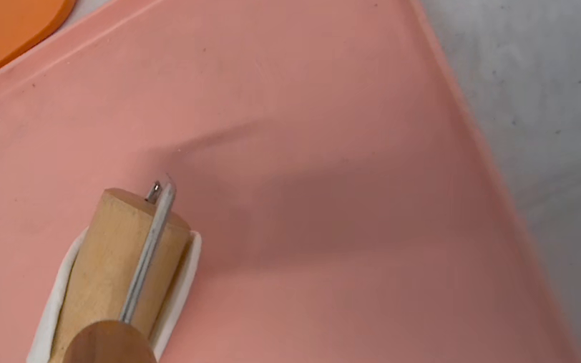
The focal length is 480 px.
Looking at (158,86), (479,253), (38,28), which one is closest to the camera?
(479,253)

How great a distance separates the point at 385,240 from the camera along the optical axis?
193 millimetres

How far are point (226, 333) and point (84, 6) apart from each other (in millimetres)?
180

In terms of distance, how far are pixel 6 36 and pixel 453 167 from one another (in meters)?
0.245

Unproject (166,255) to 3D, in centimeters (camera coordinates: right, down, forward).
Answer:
(-4.4, 2.5, 16.8)

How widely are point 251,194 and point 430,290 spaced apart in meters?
0.070

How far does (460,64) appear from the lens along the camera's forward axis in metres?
0.200

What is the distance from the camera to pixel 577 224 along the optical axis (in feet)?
0.606

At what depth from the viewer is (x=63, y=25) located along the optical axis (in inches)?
9.82

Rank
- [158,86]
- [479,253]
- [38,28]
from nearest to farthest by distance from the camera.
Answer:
[479,253], [158,86], [38,28]

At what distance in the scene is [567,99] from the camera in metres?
0.192

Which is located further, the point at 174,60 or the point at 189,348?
the point at 174,60

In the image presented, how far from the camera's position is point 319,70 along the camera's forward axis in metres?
0.209

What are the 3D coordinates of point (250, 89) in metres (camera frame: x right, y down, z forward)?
(-0.019, -0.038, 0.214)

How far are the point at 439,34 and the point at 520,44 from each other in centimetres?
2.4

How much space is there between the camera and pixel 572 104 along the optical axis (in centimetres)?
19.1

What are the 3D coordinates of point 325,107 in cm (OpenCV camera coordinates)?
(1.1, -2.8, 20.6)

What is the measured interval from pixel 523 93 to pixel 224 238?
0.373ft

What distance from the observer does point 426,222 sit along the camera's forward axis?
0.628 feet

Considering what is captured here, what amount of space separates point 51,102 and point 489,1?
0.655ft

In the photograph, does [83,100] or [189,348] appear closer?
[189,348]

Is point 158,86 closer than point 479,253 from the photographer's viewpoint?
No

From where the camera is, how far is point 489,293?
0.185m
